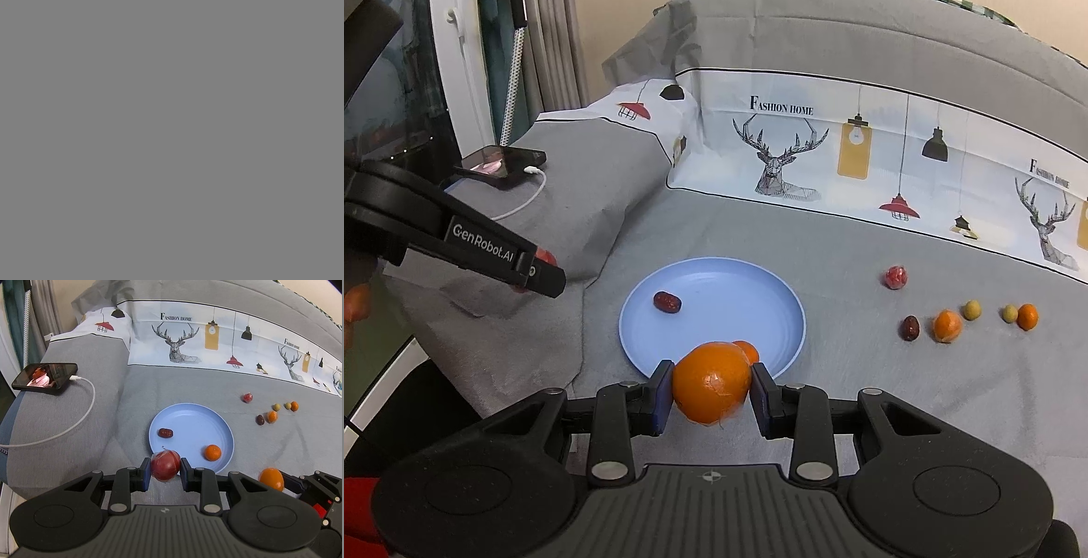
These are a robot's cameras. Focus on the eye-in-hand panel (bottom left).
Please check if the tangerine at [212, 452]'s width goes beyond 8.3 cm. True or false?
False.

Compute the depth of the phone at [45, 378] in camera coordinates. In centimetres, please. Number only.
22.2

